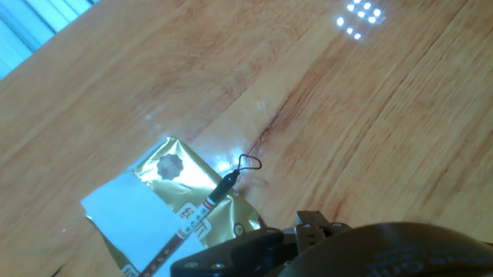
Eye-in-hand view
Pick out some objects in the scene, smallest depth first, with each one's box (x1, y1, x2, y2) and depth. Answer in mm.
- striped pen with loop: [139, 154, 262, 277], 248 mm
- gold foil packet: [100, 137, 261, 276], 257 mm

